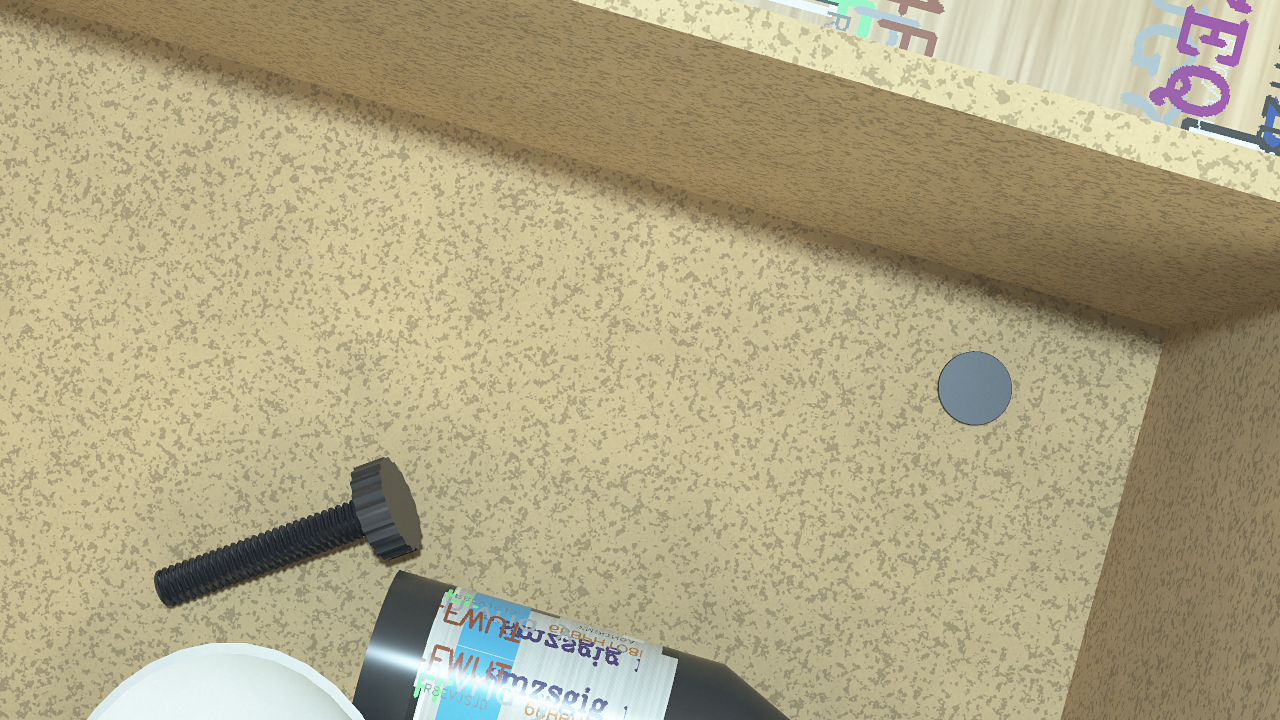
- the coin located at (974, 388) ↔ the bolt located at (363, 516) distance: 18.5 cm
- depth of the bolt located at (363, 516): 58.9 cm
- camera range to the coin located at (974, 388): 62.0 cm
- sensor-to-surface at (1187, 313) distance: 58.3 cm
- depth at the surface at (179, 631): 61.8 cm
